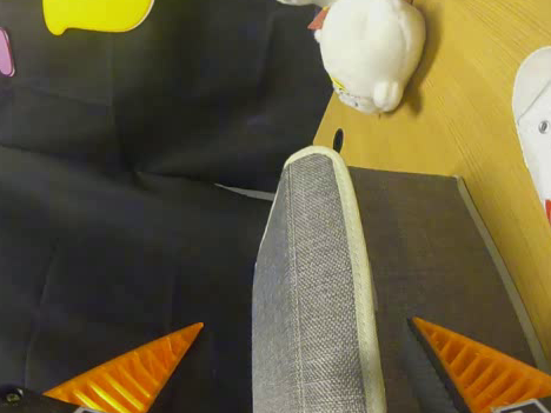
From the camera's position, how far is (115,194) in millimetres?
1066

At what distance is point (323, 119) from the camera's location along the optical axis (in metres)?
0.878

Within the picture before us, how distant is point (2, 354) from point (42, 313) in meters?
0.181

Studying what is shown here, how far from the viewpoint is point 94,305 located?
34.51 inches

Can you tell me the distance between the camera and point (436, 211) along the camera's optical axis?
0.984 ft

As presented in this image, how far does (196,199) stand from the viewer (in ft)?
3.687

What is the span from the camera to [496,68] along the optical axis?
30.9cm

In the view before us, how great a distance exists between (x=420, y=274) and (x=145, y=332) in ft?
2.669

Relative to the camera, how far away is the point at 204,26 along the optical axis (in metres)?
0.763

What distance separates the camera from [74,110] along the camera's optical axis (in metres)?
0.979

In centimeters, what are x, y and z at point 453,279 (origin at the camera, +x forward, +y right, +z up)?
(25.6, 12.8, -6.3)

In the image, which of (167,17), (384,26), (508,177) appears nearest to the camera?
(508,177)

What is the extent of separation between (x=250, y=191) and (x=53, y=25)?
2.691 feet

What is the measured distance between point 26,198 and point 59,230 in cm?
17.2

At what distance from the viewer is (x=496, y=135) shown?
31.8cm

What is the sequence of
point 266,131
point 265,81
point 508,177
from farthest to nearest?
1. point 266,131
2. point 265,81
3. point 508,177

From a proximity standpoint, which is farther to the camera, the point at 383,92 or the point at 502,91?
the point at 383,92

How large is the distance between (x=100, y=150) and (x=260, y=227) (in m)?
0.569

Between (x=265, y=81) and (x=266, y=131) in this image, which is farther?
(x=266, y=131)

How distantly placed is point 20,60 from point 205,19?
56.7cm

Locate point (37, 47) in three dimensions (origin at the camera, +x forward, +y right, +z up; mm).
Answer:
(798, -644, 460)

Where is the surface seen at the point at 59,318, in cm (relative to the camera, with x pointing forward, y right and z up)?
(82.3, -54.1, -32.8)

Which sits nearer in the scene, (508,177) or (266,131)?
(508,177)
